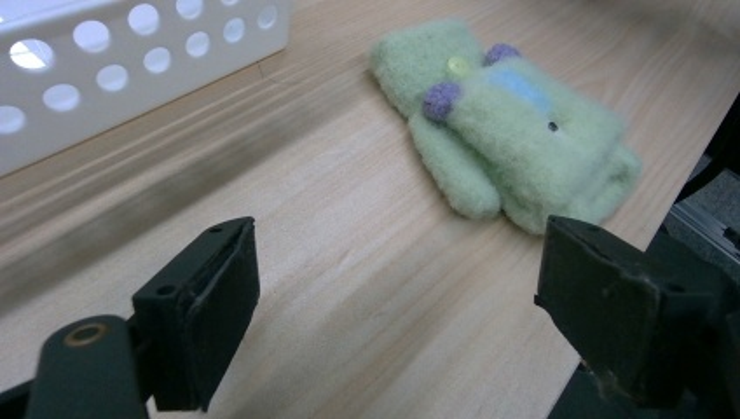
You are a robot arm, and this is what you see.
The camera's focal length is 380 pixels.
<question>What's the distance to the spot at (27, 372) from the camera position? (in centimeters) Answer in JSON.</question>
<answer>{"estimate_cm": 9.2}</answer>
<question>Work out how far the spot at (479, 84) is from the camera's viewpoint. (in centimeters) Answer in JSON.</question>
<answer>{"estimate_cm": 14.6}</answer>
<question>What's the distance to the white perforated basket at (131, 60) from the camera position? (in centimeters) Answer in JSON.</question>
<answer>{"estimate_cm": 11.6}</answer>
